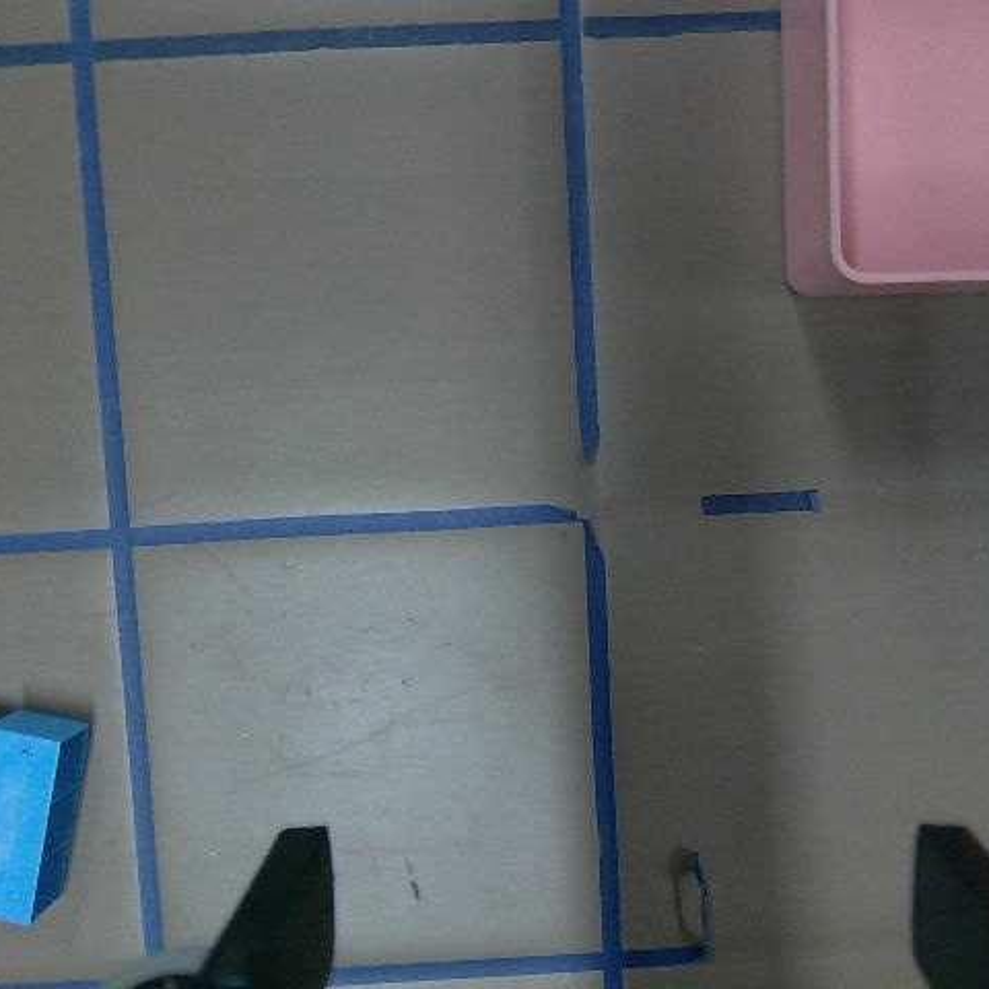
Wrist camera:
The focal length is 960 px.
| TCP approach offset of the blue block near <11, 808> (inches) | 11.3 |
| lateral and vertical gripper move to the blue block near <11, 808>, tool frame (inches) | 11.0 to the left, then 5.0 down |
